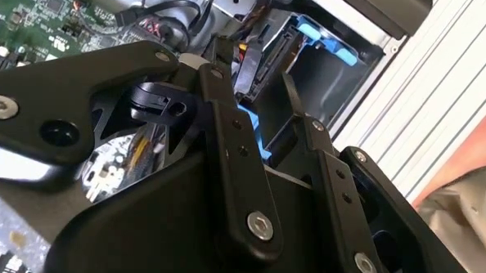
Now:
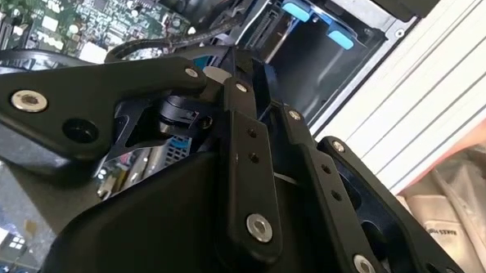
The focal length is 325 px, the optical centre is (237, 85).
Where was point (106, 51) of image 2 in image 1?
hidden
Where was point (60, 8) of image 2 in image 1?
[66, 47]
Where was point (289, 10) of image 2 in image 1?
[303, 30]
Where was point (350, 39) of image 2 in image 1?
[354, 56]
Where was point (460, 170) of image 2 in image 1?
[435, 216]
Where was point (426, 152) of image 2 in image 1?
[408, 189]
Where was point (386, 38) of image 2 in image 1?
[384, 54]
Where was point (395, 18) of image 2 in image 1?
[390, 36]
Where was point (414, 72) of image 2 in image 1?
[390, 109]
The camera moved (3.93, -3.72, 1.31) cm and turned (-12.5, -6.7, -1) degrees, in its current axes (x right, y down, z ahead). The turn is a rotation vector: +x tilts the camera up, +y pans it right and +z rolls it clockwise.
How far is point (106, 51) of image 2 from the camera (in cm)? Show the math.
Match in image 1: hidden, so can't triangulate
Depth: about 33.4 cm
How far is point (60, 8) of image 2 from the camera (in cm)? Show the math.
Match in image 1: (66, 47)
Lens distortion: small
With the camera's turn undone = (66, 47) rotated by (12.5, 6.7, 1) degrees = (106, -27)
Shift in x = 106 - 60 = 46 px
Pixels from centre = 106 - 237 = -131 px
Depth = (focal length * move right - pixels from centre * move ahead) / shift = (325 * 3.93 - (-131) * 1.31) / 46 = (1277.25 - (-171.61)) / 46 = 1448.86 / 46 = 31.5 cm
